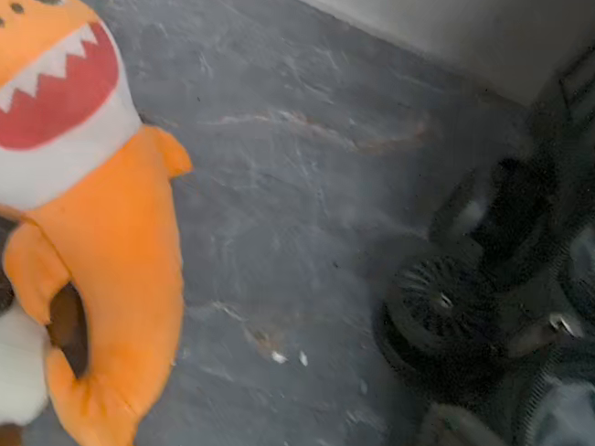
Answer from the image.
Is the surface at <355, 339> or is the surface at <233, 438> the farther one from the camera?
The surface at <355, 339>.

Please tell me whether the surface at <43, 3> or the surface at <185, 324> is farther from the camera.
The surface at <185, 324>.

is the camera less than 50 cm away from the orange shark plush located at <34, 114>
Yes.

